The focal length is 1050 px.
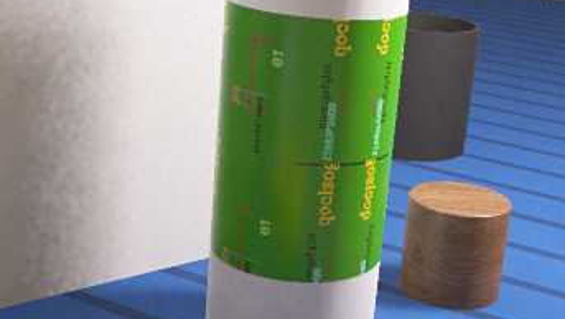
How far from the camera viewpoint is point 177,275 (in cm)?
52.7

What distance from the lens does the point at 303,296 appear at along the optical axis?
43.4 centimetres

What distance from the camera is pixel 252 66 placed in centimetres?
41.3

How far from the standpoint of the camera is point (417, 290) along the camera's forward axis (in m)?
0.517

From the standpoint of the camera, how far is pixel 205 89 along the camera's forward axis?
51.9cm

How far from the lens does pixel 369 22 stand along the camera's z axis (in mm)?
405

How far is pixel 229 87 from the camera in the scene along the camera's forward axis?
427mm

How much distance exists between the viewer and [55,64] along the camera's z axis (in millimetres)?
461
